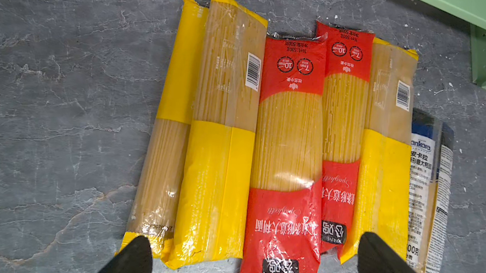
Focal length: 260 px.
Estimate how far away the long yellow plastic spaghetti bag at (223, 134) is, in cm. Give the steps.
Actual size ~ 25.5 cm
Endpoints: (202, 261), (246, 8)
Size in the image = sqrt((246 - 202)**2 + (261 - 8)**2) = 257 px
Depth = focal length * actual size / size in the image = 260 * 25.5 / 257 = 25.8 cm
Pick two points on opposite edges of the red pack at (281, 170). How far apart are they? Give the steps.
Actual size ~ 7.8 cm
Endpoints: (252, 170), (320, 172)
Size in the image = sqrt((320 - 252)**2 + (172 - 170)**2) = 68 px
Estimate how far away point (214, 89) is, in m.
0.265
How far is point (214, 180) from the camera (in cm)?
25.0
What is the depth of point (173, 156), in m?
0.261
